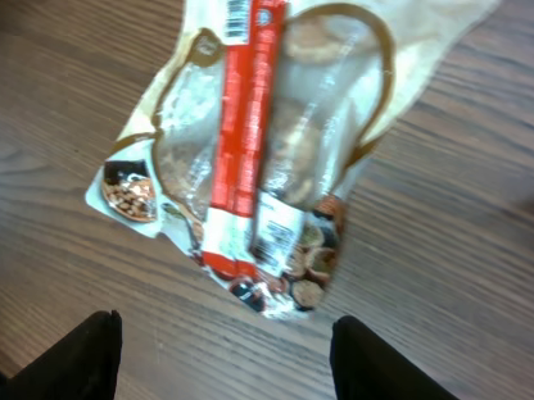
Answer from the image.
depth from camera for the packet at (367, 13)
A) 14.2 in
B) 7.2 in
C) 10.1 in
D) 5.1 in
B) 7.2 in
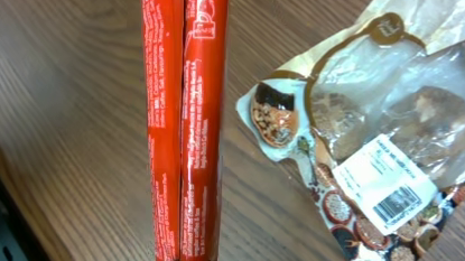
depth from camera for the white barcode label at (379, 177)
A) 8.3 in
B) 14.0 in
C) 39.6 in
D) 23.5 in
A) 8.3 in
